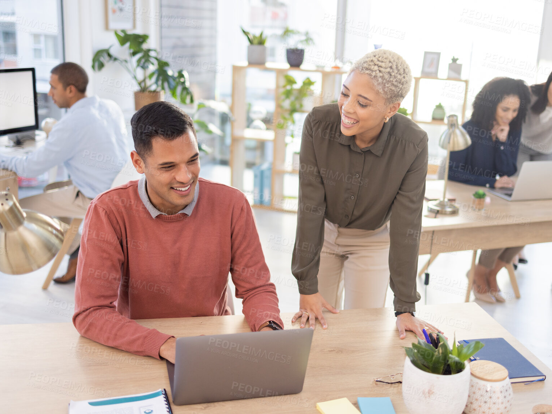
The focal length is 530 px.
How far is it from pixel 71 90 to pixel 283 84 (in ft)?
6.32

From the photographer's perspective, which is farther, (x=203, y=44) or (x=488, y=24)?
(x=203, y=44)

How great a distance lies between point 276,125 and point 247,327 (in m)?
3.34

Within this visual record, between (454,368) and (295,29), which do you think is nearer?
(454,368)

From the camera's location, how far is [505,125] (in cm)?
311

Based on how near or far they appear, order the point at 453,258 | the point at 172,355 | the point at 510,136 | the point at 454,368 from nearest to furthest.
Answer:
the point at 454,368, the point at 172,355, the point at 510,136, the point at 453,258

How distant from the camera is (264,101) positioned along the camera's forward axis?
212 inches

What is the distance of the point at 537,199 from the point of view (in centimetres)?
299

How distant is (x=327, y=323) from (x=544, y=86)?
2.63 meters

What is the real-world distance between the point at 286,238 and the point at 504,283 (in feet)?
5.36

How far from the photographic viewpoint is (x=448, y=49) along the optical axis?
15.3 feet

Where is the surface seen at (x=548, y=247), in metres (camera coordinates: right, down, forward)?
(2.28, 0.34, 4.39)

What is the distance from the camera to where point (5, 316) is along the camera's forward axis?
292 cm

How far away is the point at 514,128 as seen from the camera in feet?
10.5

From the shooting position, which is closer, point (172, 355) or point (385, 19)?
point (172, 355)

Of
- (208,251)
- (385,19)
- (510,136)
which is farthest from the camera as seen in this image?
(385,19)

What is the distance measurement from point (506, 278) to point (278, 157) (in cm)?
223

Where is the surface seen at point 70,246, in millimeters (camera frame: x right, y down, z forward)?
(-1296, 249, 3383)

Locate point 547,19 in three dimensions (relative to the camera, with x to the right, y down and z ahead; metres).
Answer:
(2.35, -1.62, 4.54)

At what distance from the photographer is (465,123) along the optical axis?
3244 mm

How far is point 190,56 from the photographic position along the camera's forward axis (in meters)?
5.33

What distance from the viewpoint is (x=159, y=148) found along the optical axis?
1484 mm

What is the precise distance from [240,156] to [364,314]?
351 centimetres
